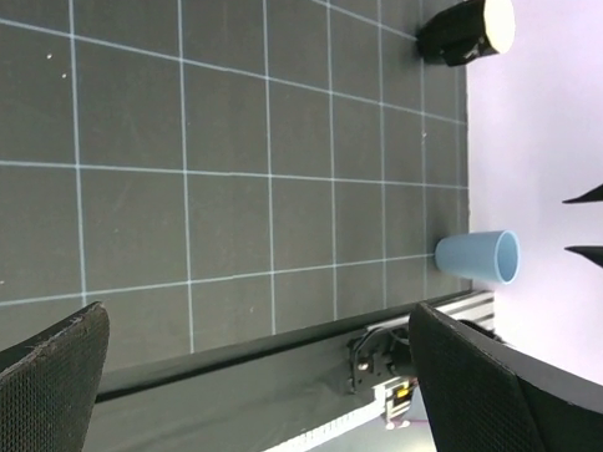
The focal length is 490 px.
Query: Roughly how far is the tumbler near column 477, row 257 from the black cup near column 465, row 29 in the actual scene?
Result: about 12.5 in
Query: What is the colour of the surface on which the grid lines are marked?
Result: The surface is dark grey.
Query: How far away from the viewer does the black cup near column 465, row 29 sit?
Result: about 27.4 in
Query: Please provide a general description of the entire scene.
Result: A dark, flat surface divided by light lines into a grid fills most of the view, and a blue cup and a black object resembling a cup stand towards the right. Along the lower edge of the surface there is a rail-like structure with a dark mechanism and wiring, and a pale, plain area lies beyond on the right. Two dark, textured gripper fingers extend into the view from the bottom corners.
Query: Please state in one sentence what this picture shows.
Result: The picture shows a dark surface marked with a pale grid, with a blue cup and a black cup-like object near its far edge and the dark fingers of a gripper in the foreground.
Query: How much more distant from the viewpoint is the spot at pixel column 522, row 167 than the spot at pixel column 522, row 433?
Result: about 30.9 in
